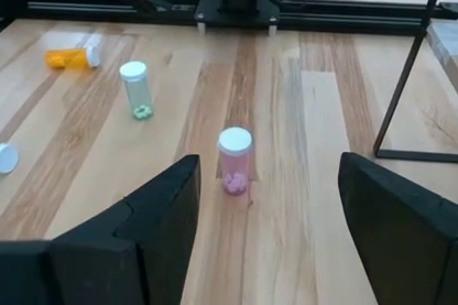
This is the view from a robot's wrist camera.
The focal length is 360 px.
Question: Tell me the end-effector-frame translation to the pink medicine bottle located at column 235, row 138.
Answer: left 1.3 centimetres, then down 6.8 centimetres, then forward 16.5 centimetres

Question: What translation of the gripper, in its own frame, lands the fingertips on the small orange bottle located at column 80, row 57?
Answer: left 21.5 centimetres, then down 4.4 centimetres, then forward 35.6 centimetres

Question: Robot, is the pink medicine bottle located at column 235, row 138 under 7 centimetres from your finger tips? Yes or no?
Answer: no

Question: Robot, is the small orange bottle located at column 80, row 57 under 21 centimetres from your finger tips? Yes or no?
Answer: no

